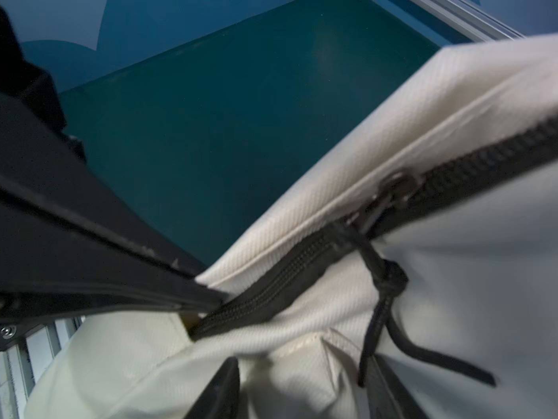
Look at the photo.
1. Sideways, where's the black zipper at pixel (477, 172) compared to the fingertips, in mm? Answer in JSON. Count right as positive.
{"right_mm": 43}
